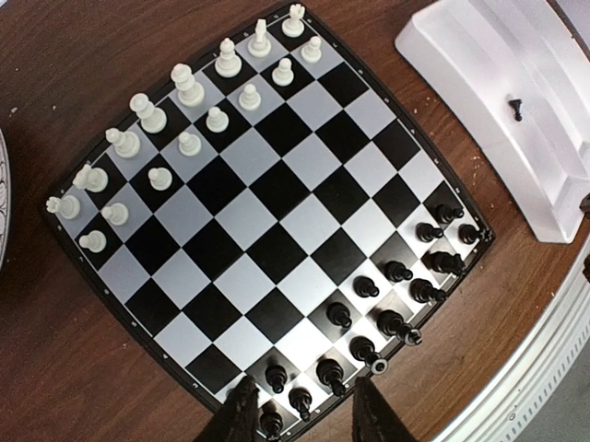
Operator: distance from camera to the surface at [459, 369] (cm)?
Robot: 26.0
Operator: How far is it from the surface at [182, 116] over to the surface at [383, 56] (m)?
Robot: 0.184
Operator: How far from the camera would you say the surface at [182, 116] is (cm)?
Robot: 20.4
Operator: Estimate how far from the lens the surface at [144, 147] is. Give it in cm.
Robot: 20.0
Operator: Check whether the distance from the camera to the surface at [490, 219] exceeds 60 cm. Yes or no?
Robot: no
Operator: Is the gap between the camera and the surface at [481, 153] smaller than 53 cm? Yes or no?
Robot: yes
